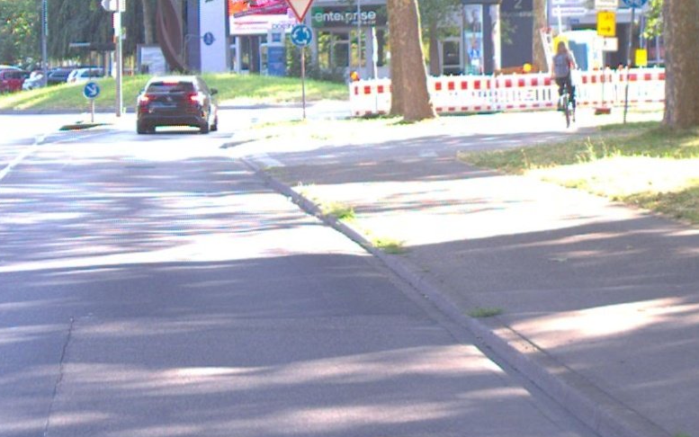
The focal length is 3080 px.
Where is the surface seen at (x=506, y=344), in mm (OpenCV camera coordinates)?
(886, 710, 17563)

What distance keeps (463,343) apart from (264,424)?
13.9 ft

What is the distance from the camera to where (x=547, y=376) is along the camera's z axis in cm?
1592

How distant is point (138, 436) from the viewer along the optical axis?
1275 cm

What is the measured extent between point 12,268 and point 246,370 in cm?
819

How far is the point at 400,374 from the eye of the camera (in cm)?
1574

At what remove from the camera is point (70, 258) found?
81.9 feet

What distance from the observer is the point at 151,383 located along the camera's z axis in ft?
48.9

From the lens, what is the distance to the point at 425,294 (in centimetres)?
2082

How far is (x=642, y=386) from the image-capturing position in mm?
14478

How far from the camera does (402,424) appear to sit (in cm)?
1346

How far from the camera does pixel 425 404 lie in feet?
47.1

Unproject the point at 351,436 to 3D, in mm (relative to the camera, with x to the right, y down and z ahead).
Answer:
(6, 914, 13074)

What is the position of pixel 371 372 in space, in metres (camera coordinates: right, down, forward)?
(0.12, 0.78, 15.86)
